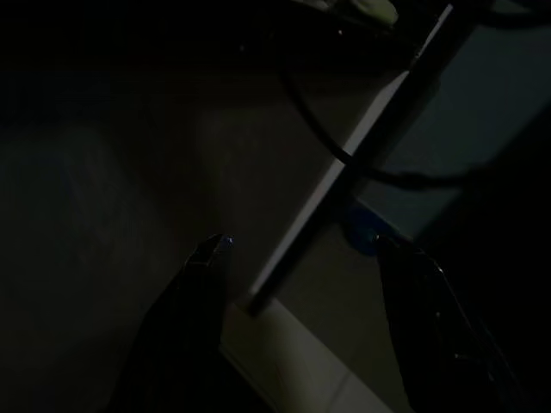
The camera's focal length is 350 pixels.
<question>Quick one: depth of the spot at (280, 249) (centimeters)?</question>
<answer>~85.1 cm</answer>
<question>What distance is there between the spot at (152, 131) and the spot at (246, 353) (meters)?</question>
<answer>~0.772 m</answer>
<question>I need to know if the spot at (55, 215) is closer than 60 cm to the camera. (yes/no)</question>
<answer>Yes</answer>
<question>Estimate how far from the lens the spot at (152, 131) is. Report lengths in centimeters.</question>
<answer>~25.5 cm</answer>
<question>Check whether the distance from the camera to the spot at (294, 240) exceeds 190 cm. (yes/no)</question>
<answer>No</answer>
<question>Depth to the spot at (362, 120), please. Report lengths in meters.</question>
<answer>~0.682 m</answer>
